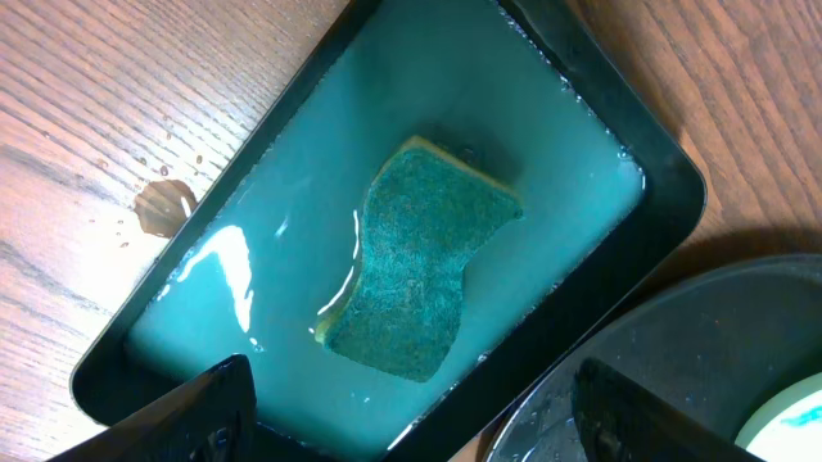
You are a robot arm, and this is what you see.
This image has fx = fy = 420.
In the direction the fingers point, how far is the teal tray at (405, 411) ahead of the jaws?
11.7 centimeters
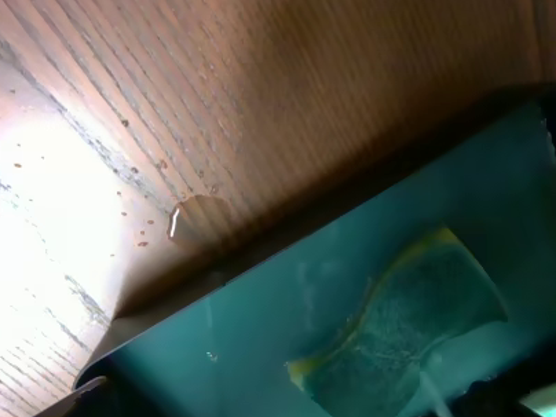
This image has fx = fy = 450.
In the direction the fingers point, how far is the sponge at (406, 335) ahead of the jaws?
11.8 centimeters
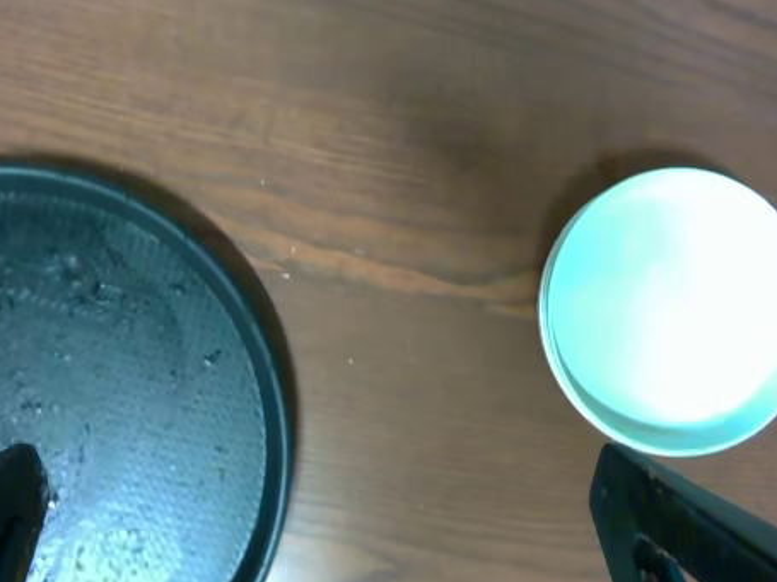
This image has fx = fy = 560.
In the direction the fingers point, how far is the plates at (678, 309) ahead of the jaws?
27.2 centimeters
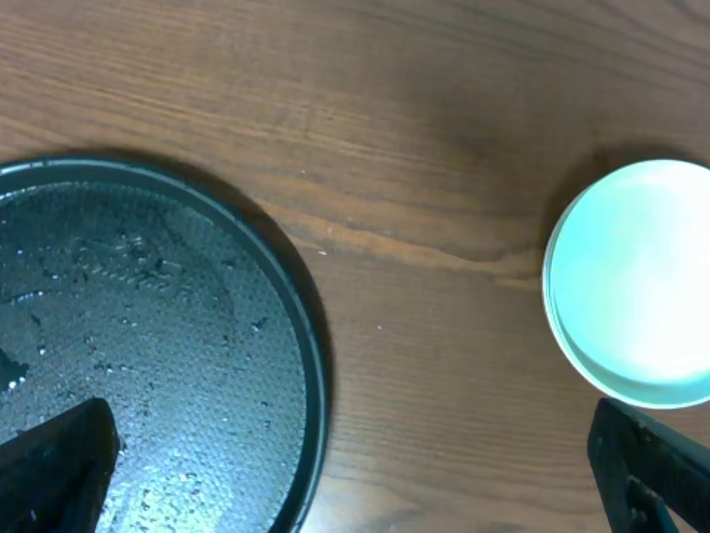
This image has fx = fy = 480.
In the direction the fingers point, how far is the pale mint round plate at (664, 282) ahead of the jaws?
27.3 centimeters
